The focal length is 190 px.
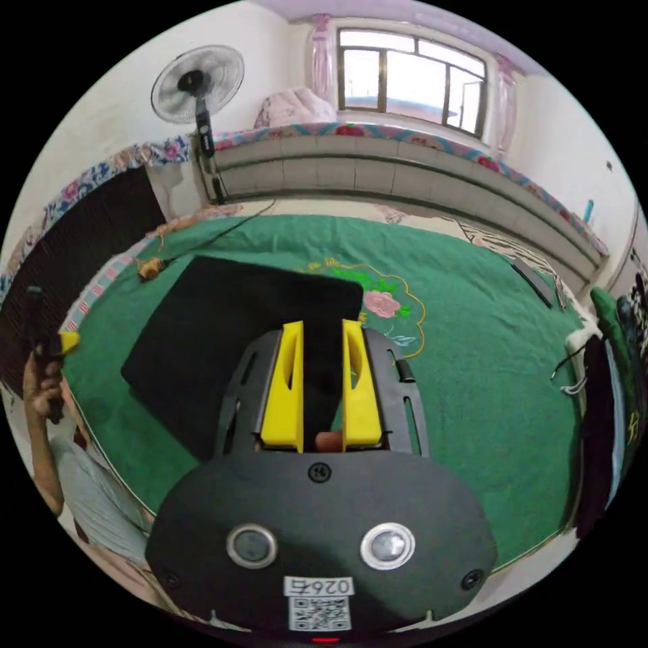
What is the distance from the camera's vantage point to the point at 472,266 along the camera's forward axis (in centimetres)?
40.1

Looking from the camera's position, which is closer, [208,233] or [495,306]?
[495,306]

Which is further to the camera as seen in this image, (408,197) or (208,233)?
(408,197)

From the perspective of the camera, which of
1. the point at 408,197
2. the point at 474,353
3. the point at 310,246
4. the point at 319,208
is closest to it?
the point at 474,353

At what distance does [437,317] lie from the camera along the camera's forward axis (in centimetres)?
31.9

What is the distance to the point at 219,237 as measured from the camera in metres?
0.502

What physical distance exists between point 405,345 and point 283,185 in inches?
51.32

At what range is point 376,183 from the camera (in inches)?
37.08

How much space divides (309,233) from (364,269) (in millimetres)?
198

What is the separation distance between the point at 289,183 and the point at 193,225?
2.458ft

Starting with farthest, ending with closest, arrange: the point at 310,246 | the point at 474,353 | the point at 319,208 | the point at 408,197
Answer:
the point at 408,197 → the point at 319,208 → the point at 310,246 → the point at 474,353

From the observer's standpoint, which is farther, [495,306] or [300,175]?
[300,175]

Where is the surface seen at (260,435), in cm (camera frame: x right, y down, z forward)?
(-2.4, 3.8, 6.2)

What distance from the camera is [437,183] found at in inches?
32.63

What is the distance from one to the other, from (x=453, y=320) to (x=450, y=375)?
0.389 feet

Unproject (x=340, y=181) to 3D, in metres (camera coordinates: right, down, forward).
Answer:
(0.096, -0.929, 0.975)

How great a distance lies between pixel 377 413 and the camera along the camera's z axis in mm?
69

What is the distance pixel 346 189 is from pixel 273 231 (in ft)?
2.782

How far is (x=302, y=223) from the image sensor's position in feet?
1.672

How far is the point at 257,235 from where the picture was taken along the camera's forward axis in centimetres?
49.0

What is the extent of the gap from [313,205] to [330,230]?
0.888 feet

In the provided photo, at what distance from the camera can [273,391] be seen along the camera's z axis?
7.6 cm

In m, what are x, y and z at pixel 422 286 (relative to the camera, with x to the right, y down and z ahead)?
(0.206, -0.093, 0.366)
